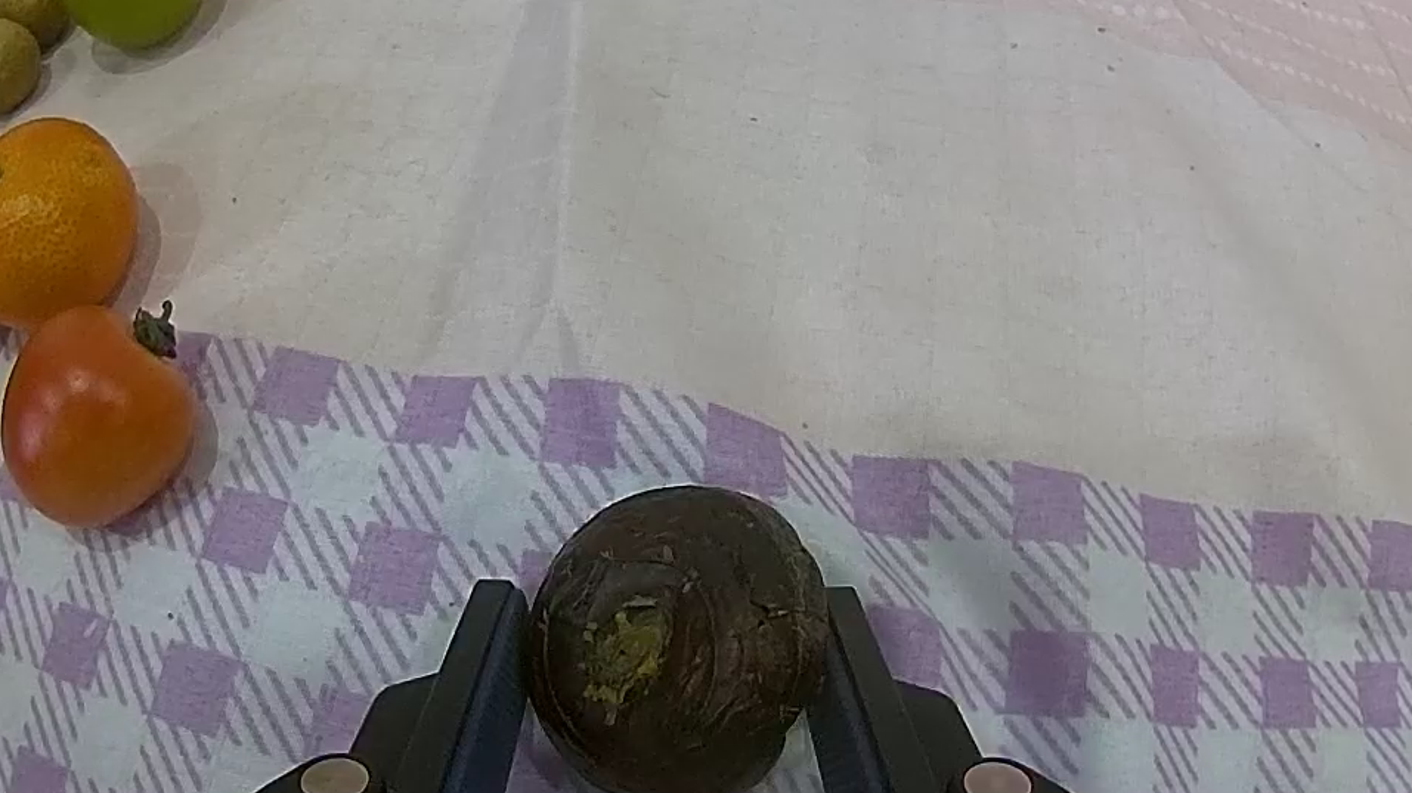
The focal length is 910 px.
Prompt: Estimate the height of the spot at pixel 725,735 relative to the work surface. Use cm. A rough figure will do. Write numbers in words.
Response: two centimetres

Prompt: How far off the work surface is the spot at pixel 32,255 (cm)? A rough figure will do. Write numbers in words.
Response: two centimetres

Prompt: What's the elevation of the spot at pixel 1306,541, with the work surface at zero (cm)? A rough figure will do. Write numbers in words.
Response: zero centimetres

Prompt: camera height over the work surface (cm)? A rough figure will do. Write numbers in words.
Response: thirteen centimetres

